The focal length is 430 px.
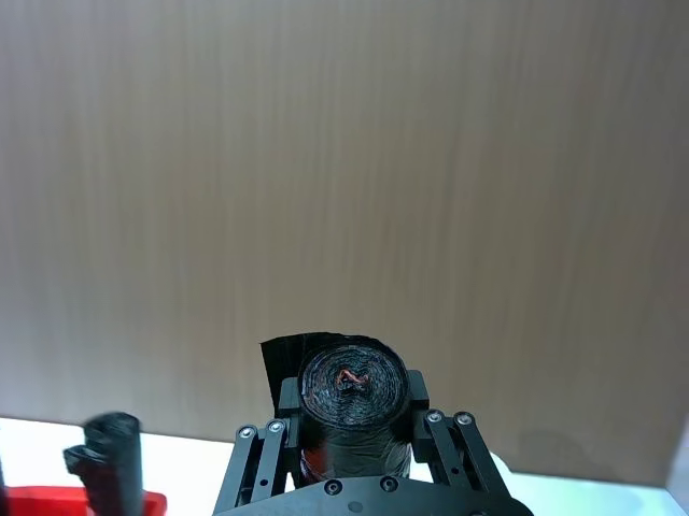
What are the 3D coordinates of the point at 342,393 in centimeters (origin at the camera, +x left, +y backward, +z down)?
(0.0, -13.9, 4.5)

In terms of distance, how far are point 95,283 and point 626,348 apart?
633mm

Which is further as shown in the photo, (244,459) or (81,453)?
(81,453)

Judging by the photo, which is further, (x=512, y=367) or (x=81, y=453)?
(x=512, y=367)

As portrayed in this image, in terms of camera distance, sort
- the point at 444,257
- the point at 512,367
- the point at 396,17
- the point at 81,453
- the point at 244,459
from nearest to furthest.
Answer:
the point at 244,459 < the point at 81,453 < the point at 396,17 < the point at 444,257 < the point at 512,367

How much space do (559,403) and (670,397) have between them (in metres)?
0.126

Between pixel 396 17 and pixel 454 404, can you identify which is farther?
pixel 454 404

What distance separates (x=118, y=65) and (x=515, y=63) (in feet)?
1.320

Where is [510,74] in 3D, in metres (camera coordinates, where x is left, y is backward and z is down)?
(-0.165, -0.413, -0.181)

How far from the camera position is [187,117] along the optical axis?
0.448m

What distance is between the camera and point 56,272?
51.1 cm

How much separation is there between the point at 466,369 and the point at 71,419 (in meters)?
0.531

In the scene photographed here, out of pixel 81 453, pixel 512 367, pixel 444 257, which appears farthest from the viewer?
pixel 512 367

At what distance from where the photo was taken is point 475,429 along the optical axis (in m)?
0.138

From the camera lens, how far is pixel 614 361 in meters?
0.492

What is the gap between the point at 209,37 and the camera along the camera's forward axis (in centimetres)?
42.4

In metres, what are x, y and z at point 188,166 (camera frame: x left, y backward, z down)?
(0.168, -0.463, -0.101)

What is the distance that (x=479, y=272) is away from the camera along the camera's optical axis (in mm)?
473

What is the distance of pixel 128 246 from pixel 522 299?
459mm

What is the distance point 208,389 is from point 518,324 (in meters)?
0.391

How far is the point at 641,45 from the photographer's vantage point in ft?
1.302

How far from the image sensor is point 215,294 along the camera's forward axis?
0.505 meters

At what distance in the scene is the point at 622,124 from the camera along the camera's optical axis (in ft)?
1.371
